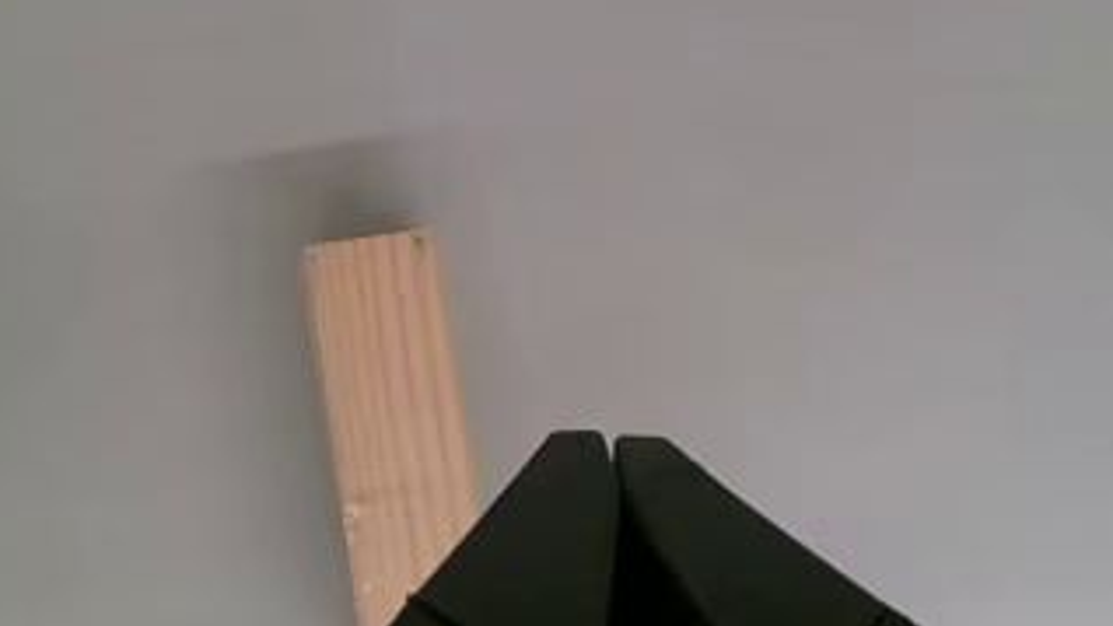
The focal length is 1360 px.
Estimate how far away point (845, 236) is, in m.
0.426
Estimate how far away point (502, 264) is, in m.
0.418
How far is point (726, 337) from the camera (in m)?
0.420
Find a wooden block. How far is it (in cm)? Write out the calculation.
Location: (407, 484)
Edges: (333, 445), (465, 424)
Size in pixels = √((465 - 333)² + (445 - 424)²) = 134 px
Physical size ≈ 3.4 cm
Distance = focal length · physical size / size in pixels = 1360 · 3.4 / 134 = 34.5 cm
